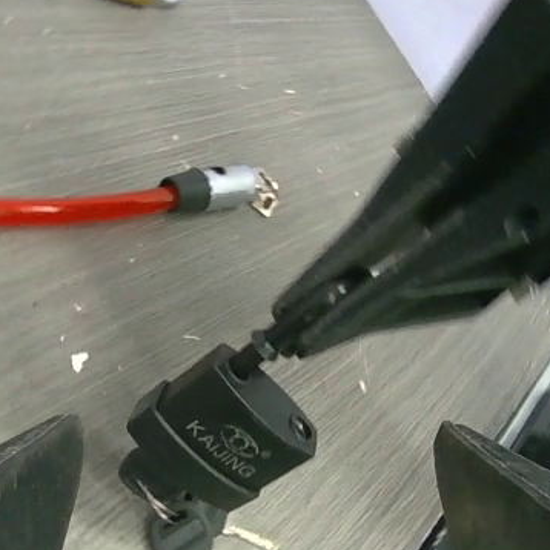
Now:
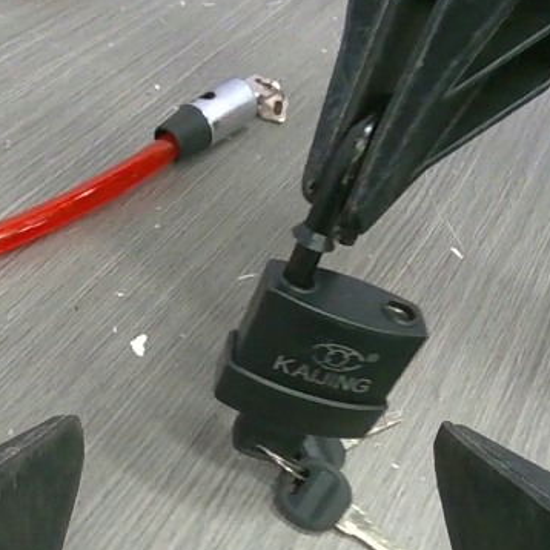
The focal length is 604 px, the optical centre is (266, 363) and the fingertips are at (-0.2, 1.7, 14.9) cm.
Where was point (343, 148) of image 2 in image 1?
[317, 293]
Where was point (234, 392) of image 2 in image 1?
[145, 433]
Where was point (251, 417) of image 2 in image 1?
[148, 457]
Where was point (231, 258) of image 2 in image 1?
[183, 316]
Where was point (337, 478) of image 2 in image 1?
[205, 529]
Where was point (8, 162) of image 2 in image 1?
[20, 143]
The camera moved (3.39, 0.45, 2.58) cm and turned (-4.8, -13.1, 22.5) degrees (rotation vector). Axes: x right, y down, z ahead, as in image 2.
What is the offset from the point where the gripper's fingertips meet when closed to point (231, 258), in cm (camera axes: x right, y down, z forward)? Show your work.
In image 1: (183, 316)
Lens distortion: small
With the camera's turn undone = (183, 316) rotated by (4.8, 13.1, -22.5) degrees = (297, 275)
Shift in x = 297 − 231 = 66 px
Pixels from centre = 297 − 266 = 31 px
Depth = (focal length × move right − pixels from centre × move ahead) / shift = (604 × 3.39 − 31 × 2.58) / 66 = (2047.56 − 79.98) / 66 = 1967.58 / 66 = 29.8 cm
Right of the camera = (x − centre x) × depth / focal length = (231 − 266) × 29.8 / 604 = -1.7 cm
Down from the camera = (y − centre y) × depth / focal length = (258 − 363) × 29.8 / 604 = -5.2 cm
Offset = (right, down, depth) − fingertips = (-1.7, -5.2, 29.8) − (-0.2, 1.7, 14.9) = (-1.5, -6.9, 14.9) cm
Between the fingers? no
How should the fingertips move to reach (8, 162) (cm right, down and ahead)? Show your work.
In image 1: (20, 143)
Lens distortion: small
With the camera's turn undone = (20, 143) rotated by (4.8, 13.1, -22.5) degrees = (92, 185)
Shift in x = 92 − 8 = 84 px
Pixels from centre = 92 − 266 = -174 px
Depth = (focal length × move right − pixels from centre × move ahead) / shift = (604 × 3.39 − (-174) × 2.58) / 84 = (2047.56 − (-448.92)) / 84 = 2496.48 / 84 = 29.7 cm
Right of the camera ≈ -12.9 cm
Down from the camera ≈ -10.1 cm
Offset = (right, down, depth) − fingertips = (-12.9, -10.1, 29.7) − (-0.2, 1.7, 14.9) = (-12.7, -11.8, 14.8) cm
Between the fingers? no
